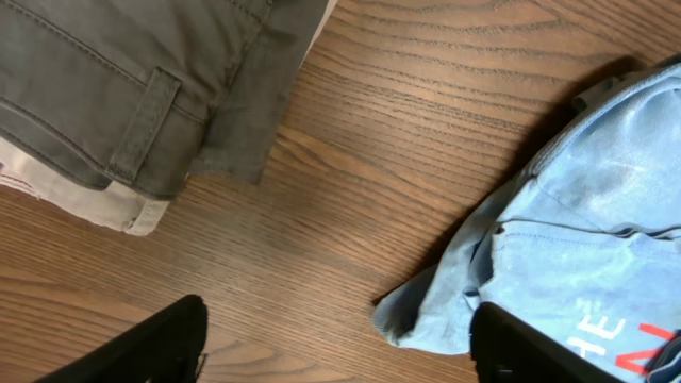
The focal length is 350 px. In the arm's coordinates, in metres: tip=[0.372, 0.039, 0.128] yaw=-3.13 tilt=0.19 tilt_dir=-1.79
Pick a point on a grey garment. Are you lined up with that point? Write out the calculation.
Grey garment: pixel (123, 69)
Where the gripper would land: (331, 189)
Gap right in the picture ≈ -0.080 m
Gap up in the picture ≈ 0.068 m
Picture right, in the arm's axes = (cos(yaw), sin(yaw)) = (cos(-3.13), sin(-3.13)) = (-1.000, -0.012)
Picture up, in the arm's axes = (-sin(yaw), cos(yaw)) = (0.012, -1.000)
Move = gap right · picture right + gap up · picture up = -0.080 · (-1.000, -0.012) + 0.068 · (0.012, -1.000) = (0.081, -0.067) m
Goal = tip + move = (0.372, 0.039) + (0.081, -0.067) = (0.453, -0.028) m
Length of the move = √(0.081² + (-0.067)²) = 0.105 m
Lined up (within 0.02 m)? 0.105 ≥ 0.02, so no
